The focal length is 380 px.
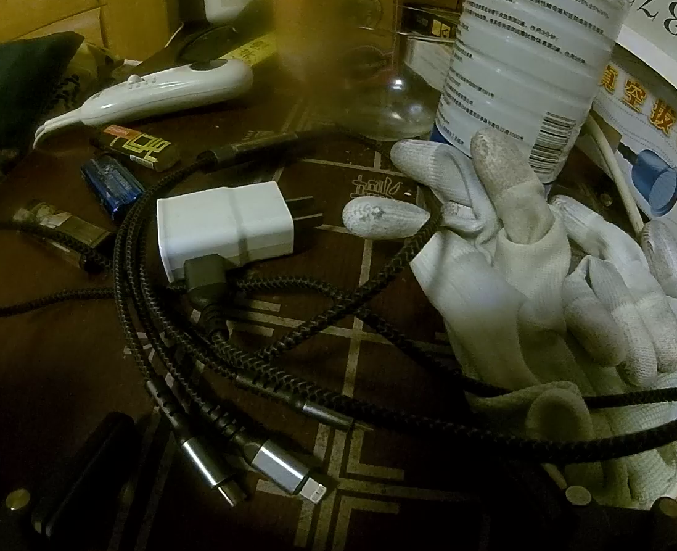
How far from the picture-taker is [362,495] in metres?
0.083

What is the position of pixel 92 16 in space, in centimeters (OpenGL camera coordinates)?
(-19.7, 23.0, -21.5)

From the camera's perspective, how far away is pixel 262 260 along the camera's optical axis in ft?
0.417

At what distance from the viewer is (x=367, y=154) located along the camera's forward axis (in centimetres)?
17.5

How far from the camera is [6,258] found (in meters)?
0.119

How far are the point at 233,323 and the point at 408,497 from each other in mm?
71

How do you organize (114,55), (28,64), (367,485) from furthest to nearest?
(114,55), (28,64), (367,485)

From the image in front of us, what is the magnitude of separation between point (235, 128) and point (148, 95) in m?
0.053

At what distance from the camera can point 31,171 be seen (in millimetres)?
154

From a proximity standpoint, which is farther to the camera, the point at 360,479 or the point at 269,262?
the point at 269,262

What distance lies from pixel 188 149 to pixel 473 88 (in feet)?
0.434

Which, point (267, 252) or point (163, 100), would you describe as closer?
point (267, 252)

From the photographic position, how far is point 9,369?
9.2cm

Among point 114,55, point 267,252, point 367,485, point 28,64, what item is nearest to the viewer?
point 367,485

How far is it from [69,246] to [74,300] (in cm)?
2.2

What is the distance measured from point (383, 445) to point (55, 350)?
10.9 centimetres

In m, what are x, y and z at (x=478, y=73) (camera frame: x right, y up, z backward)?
(0.056, 0.079, -0.127)

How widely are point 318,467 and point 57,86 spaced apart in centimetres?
26.6

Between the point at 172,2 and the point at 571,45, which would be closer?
the point at 571,45

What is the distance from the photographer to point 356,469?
0.087 metres

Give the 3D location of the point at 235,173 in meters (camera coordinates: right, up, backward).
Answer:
(-0.044, 0.046, -0.158)

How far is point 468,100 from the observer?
13.9 centimetres

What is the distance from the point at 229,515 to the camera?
76 millimetres
